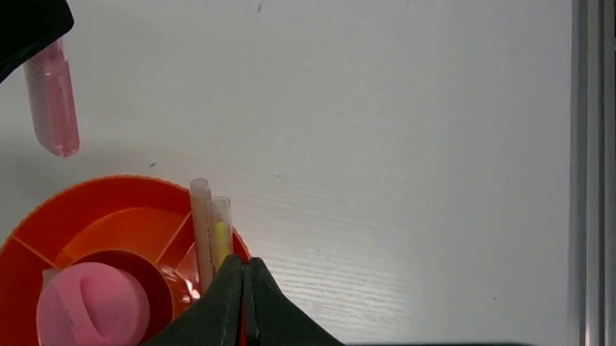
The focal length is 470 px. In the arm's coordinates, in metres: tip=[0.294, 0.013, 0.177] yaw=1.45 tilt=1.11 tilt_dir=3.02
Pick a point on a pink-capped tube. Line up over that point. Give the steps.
Pink-capped tube: pixel (46, 72)
Spot straight below the gripper: (241, 294)
Error right in the image ≈ -0.078 m
Error up in the image ≈ 0.078 m
Image right, in the arm's axes = (cos(yaw), sin(yaw)) = (cos(1.45), sin(1.45)) = (0.121, 0.993)
Image up, in the arm's axes = (-sin(yaw), cos(yaw)) = (-0.993, 0.121)
Move = error right × image right + error up × image up = -0.078 × (0.121, 0.993) + 0.078 × (-0.993, 0.121) = (-0.087, -0.068) m
New position = tip + move = (0.294, 0.013) + (-0.087, -0.068) = (0.207, -0.055) m
Distance to move = √((-0.087)² + (-0.068)²) = 0.110 m
Lined up before moving (within 0.02 m)? 0.110 ≥ 0.02, so no
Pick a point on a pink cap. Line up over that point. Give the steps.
Pink cap: pixel (91, 304)
Spot straight below the gripper: (241, 294)
Error right in the image ≈ -0.058 m
Error up in the image ≈ -0.011 m
Image right, in the arm's axes = (cos(yaw), sin(yaw)) = (cos(1.45), sin(1.45)) = (0.121, 0.993)
Image up, in the arm's axes = (-sin(yaw), cos(yaw)) = (-0.993, 0.121)
Move = error right × image right + error up × image up = -0.058 × (0.121, 0.993) + (-0.011) × (-0.993, 0.121) = (0.004, -0.059) m
New position = tip + move = (0.294, 0.013) + (0.004, -0.059) = (0.298, -0.046) m
Distance to move = √(0.004² + (-0.059)²) = 0.059 m
Lined up before moving (within 0.02 m)? 0.059 ≥ 0.02, so no
